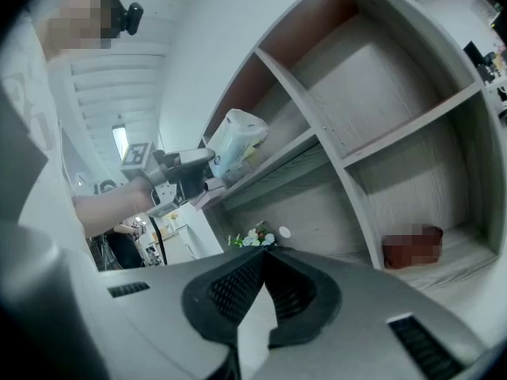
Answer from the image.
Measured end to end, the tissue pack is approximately 15.4 centimeters.
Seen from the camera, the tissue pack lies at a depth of 23.8 centimeters.
